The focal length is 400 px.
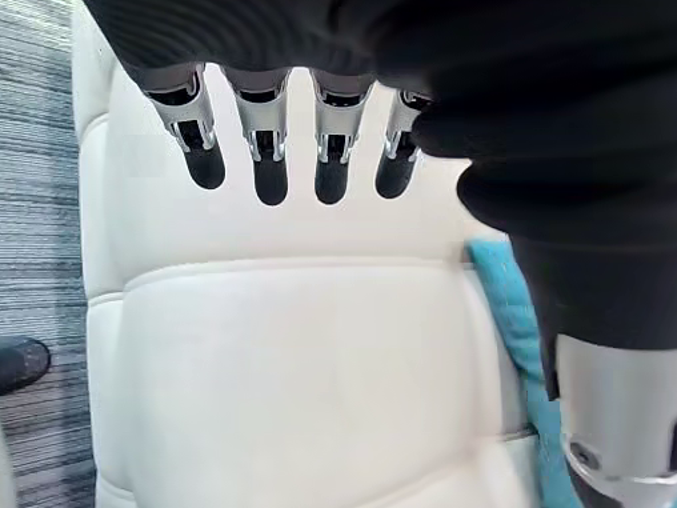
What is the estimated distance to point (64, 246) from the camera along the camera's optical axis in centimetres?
56.6

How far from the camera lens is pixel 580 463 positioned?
0.070m

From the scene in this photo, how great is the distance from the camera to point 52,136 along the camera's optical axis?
1.896 feet

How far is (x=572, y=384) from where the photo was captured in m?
0.065

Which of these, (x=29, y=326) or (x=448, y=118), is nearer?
(x=448, y=118)

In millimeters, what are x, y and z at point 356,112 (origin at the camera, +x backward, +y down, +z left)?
(-136, -48, -6)

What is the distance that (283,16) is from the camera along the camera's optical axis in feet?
0.208

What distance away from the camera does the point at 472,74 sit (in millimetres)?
49

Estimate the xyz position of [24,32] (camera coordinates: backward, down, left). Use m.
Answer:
(-0.583, -0.316, 0.448)

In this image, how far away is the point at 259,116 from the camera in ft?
0.459

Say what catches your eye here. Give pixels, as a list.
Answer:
- blue cushion (515,323)

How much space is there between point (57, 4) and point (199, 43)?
0.753m

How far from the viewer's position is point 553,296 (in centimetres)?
5.8

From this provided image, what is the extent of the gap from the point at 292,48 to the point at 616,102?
2.14 inches

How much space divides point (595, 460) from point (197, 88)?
0.437 feet

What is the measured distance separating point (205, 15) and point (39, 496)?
0.659m

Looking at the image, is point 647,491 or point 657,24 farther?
point 647,491

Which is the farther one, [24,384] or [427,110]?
[24,384]
